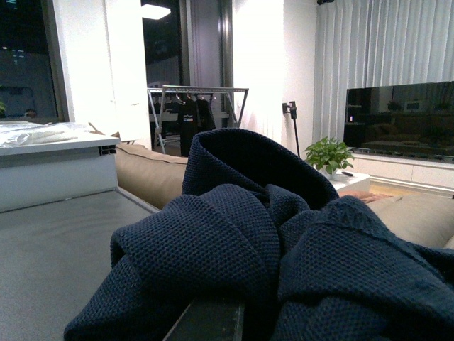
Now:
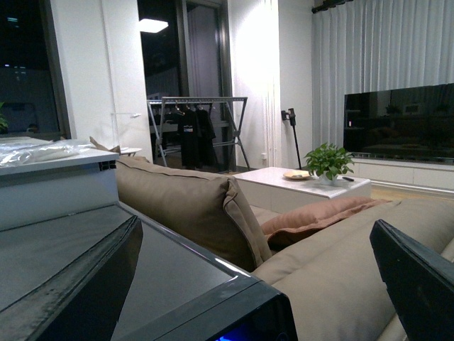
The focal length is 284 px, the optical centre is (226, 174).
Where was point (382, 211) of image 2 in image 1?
[384, 205]
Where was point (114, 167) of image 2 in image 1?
[114, 152]
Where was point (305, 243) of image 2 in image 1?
hidden
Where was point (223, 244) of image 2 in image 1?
hidden
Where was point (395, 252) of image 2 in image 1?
on the gripper
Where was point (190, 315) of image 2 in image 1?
hidden
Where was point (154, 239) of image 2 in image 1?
hidden
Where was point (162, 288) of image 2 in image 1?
hidden
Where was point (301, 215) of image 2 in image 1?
hidden
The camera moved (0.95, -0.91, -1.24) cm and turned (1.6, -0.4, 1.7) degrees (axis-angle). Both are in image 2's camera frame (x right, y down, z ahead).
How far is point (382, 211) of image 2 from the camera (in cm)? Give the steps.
Same point in image 1: (384, 205)
Lens distortion: small
Corrected for the turn = (384, 205) rotated by (-1.6, 0.4, -1.7) degrees = (388, 208)
Disparity in x = 388 − 382 = 6 px, too small to triangulate
Depth by eye ≈ 93.3 cm
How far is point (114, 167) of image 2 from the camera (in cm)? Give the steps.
Same point in image 1: (114, 152)
Lens distortion: small
Corrected for the turn = (114, 152) rotated by (-1.6, 0.4, -1.7) degrees = (116, 163)
Disparity in y = 163 − 167 = -4 px, too small to triangulate
Depth by eye ≈ 70.6 cm
